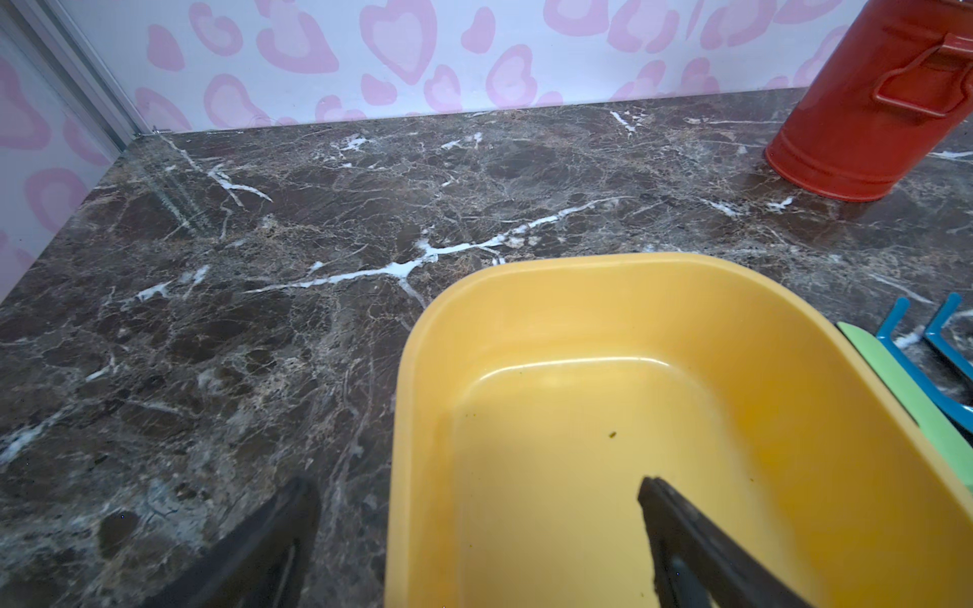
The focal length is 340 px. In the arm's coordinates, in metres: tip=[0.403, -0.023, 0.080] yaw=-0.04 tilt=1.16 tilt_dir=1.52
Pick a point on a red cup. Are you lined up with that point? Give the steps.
Red cup: pixel (869, 93)
Spot straight below the gripper: (471, 532)
Offset right in the picture ≈ 0.261 m
Offset up in the picture ≈ 0.224 m
Picture right, in the arm's axes = (cos(yaw), sin(yaw)) = (cos(-0.04), sin(-0.04)) = (0.999, -0.040)
Picture up, in the arm's axes = (-sin(yaw), cos(yaw)) = (0.040, 0.999)
Move = offset right × picture right + offset up × picture up = 0.261 × (0.999, -0.040) + 0.224 × (0.040, 0.999) = (0.270, 0.213) m
Target = tip + move = (0.403, -0.023) + (0.270, 0.213) = (0.673, 0.190) m
Length of the move = √(0.270² + 0.213²) = 0.344 m
Lined up (within 0.02 m)? 0.344 ≥ 0.02, so no
